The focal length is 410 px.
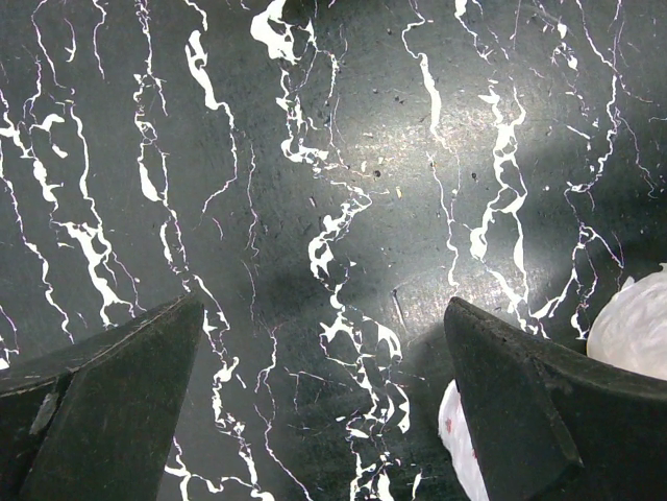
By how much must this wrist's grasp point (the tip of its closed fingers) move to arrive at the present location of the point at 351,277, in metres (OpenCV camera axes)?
(0.019, -0.003, 0.127)

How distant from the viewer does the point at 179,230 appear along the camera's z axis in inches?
10.90

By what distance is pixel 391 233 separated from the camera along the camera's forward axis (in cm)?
27.4

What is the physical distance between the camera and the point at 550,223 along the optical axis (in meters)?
0.271

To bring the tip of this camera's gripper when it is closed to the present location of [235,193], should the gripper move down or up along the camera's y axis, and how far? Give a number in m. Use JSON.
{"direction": "up", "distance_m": 0.059}

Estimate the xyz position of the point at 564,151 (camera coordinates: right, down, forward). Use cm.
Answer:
(15.7, -6.7, 26.7)

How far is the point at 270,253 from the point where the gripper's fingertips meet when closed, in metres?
0.134

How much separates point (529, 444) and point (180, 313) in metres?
0.102

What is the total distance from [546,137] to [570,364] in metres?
0.228

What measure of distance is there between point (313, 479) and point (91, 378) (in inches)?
9.88

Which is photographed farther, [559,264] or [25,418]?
[559,264]

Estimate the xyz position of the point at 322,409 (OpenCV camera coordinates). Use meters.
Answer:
(-0.002, 0.109, 0.284)

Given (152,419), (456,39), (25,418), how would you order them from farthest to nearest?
(456,39) → (152,419) → (25,418)

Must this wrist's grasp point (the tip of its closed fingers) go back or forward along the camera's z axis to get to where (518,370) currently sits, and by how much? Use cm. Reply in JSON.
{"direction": "back", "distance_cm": 5.8}

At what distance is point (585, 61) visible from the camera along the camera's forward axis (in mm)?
262

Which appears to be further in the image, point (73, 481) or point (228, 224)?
point (228, 224)

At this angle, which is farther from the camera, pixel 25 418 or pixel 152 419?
pixel 152 419

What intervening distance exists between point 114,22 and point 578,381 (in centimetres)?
32.1

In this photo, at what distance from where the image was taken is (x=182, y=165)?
273 millimetres

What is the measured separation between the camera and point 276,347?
282 millimetres

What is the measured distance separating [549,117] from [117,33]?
0.954 feet

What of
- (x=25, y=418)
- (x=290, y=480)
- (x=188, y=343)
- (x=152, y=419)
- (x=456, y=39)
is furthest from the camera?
(x=290, y=480)

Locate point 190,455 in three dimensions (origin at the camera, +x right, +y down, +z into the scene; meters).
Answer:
(-0.097, 0.144, 0.289)

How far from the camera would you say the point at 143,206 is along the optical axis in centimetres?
27.6

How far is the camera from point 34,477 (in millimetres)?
69

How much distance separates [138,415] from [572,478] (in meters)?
0.096

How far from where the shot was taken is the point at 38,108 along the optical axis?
10.73 inches
